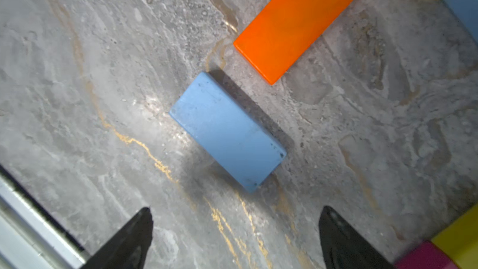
(1) How long would the blue block at (208, 113) be if I held it up to a ruler, in millimeters? Just the number.
Solution: 60
(2) Camera-to-blue block at (208, 113) range, in millimeters? Just the number.
Solution: 104
(3) Looking at the blue block at (208, 113), how wide is it, in millimeters? Just the number.
Solution: 29
